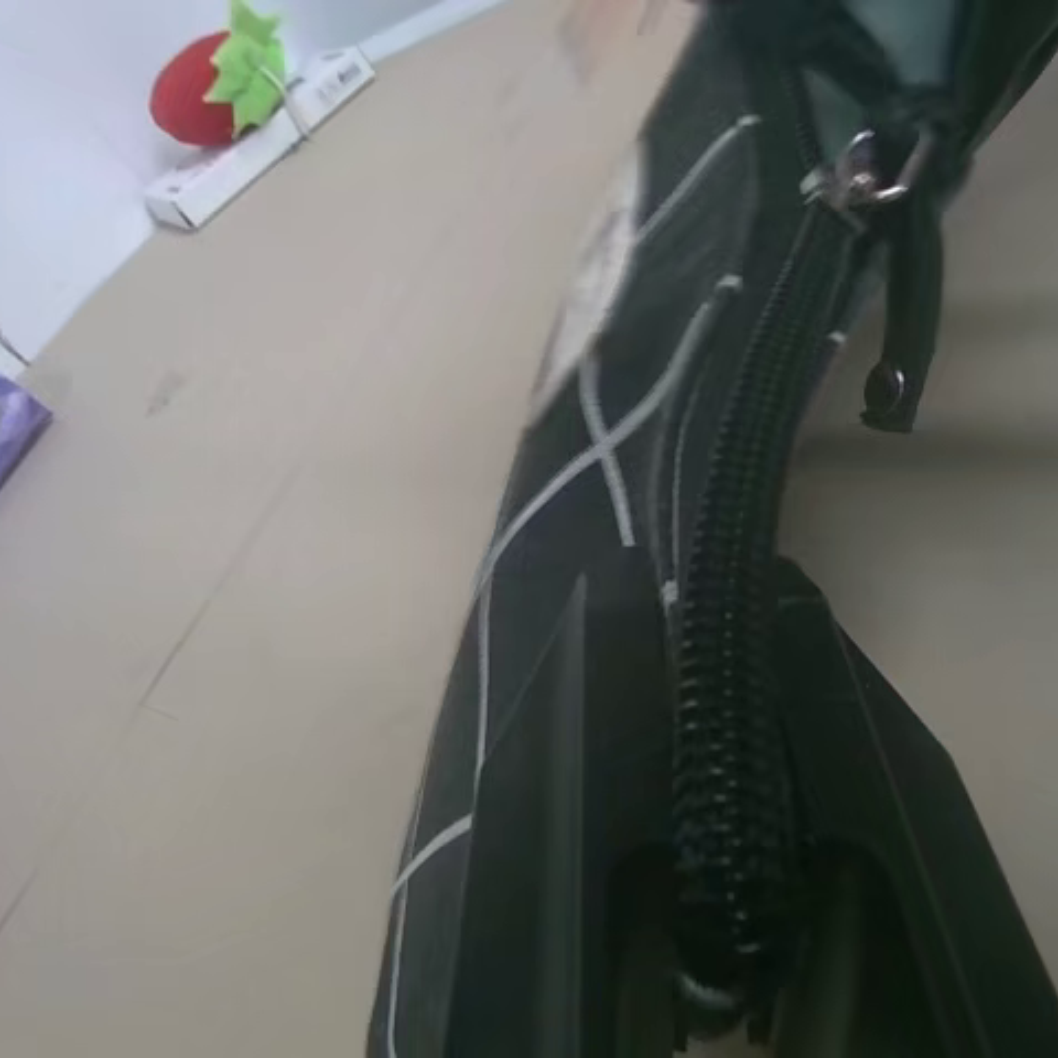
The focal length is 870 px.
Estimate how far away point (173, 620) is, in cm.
28.1
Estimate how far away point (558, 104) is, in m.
0.41
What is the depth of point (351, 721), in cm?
20.4
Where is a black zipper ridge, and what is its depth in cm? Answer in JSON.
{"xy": [737, 821], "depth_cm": 6.2}
